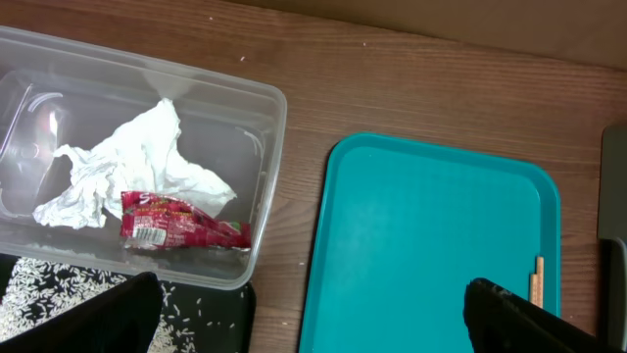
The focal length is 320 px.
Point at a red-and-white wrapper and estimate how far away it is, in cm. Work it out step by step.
Location: (164, 224)
Opposite edges: (123, 220), (244, 223)
Size in pixels = √((244 - 123)² + (223 - 220)²) = 121 px
Real size ≈ 12.2 cm
Depth = focal length · real size / size in pixels = 320 · 12.2 / 121 = 32.3 cm
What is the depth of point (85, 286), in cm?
33.4
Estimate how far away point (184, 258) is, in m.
0.339
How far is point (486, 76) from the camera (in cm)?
44.3
